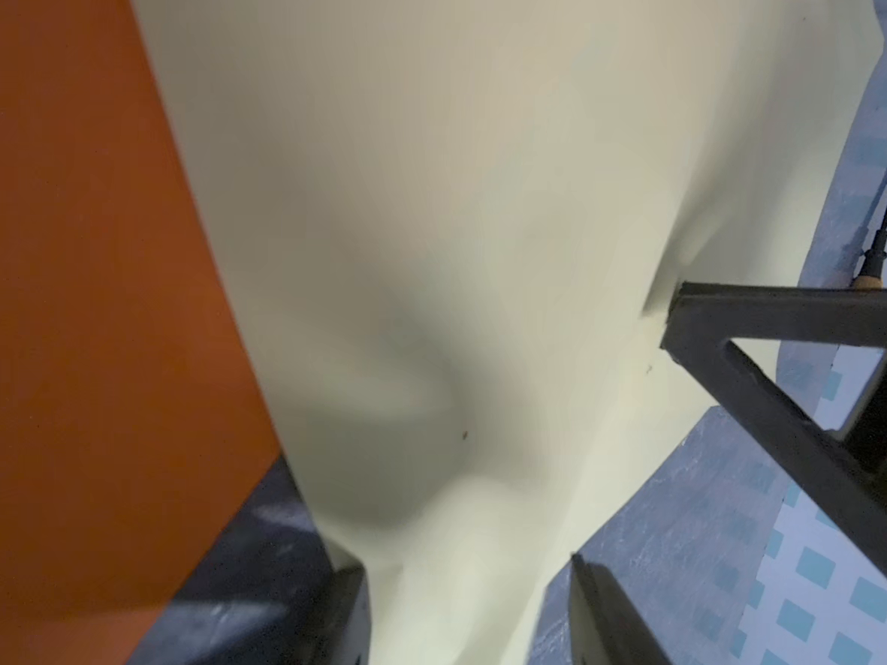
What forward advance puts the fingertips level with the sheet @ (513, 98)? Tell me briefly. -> The along-axis distance from the fingertips to the sheet @ (513, 98) works out to 2.6 cm.
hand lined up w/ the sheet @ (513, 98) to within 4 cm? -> No
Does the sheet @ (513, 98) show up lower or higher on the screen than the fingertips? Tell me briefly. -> The sheet @ (513, 98) is higher in the picture.
